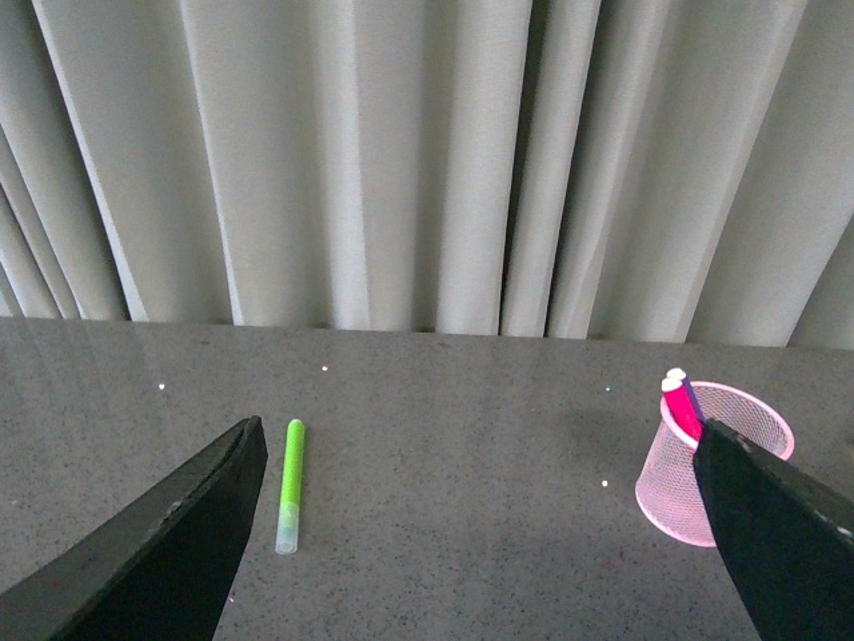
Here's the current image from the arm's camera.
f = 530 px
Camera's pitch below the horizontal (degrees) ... 30
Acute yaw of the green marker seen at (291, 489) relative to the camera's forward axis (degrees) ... 10
